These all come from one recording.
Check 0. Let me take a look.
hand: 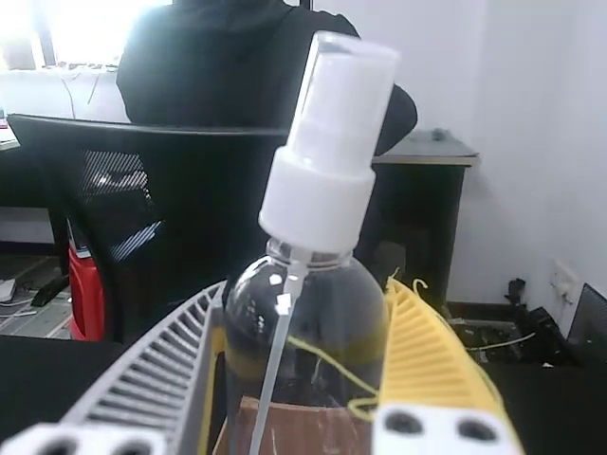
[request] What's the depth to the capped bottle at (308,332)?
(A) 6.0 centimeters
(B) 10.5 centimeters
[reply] (B)
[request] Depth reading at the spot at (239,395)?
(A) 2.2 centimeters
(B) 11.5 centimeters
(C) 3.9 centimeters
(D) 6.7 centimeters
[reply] (B)
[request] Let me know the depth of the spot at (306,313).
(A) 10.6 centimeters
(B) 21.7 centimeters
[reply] (A)
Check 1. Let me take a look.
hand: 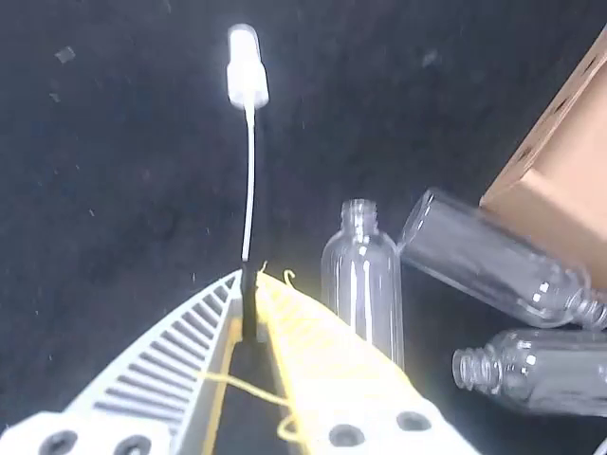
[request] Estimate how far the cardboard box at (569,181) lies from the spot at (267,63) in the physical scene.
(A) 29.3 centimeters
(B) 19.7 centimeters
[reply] (B)
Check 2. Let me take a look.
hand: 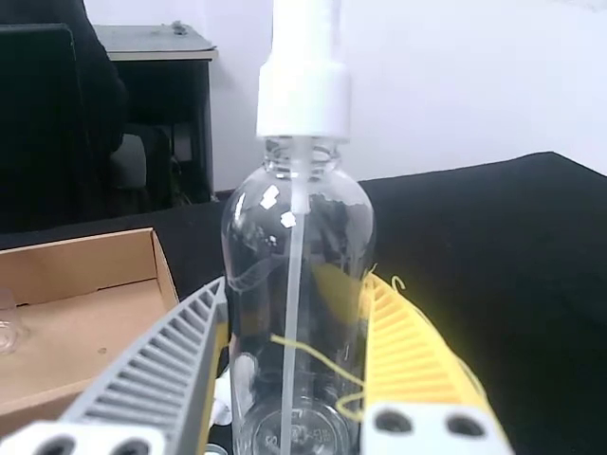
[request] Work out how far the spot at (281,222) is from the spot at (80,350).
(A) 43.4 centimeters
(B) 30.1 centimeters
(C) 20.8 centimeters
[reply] (B)
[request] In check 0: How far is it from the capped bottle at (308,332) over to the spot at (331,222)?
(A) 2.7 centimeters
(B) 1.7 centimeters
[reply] (A)
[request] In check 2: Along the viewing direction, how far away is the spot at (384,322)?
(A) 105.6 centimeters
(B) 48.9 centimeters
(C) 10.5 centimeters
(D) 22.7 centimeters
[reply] (C)
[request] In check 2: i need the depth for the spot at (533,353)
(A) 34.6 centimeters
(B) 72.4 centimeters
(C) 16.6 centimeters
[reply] (A)
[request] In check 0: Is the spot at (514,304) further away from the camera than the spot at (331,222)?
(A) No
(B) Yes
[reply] (B)
